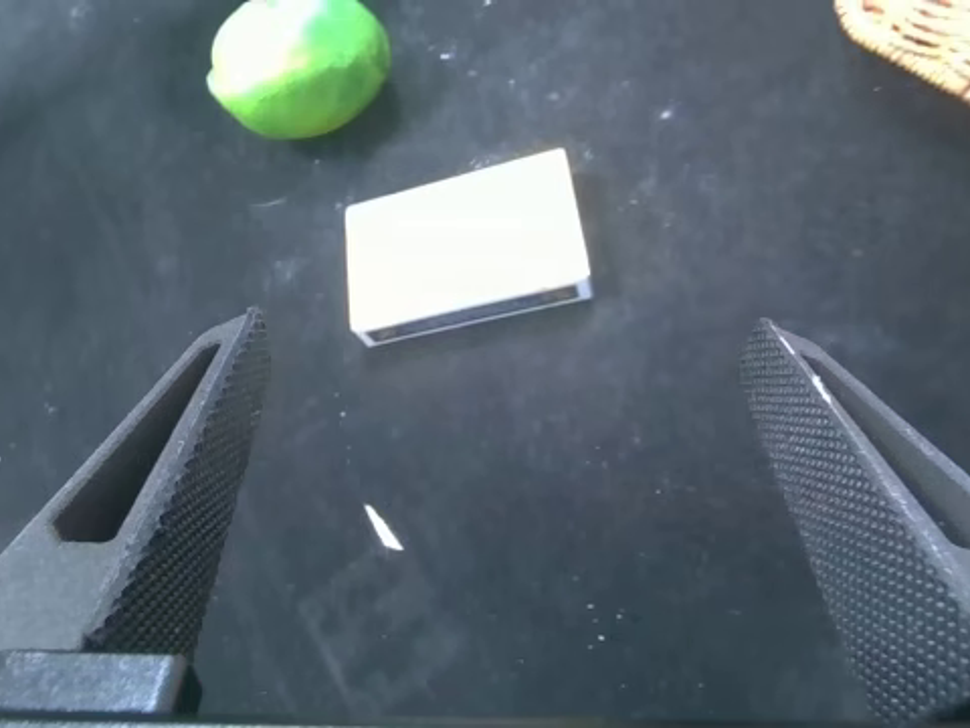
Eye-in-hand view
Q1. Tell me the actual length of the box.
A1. I'd say 99 mm.

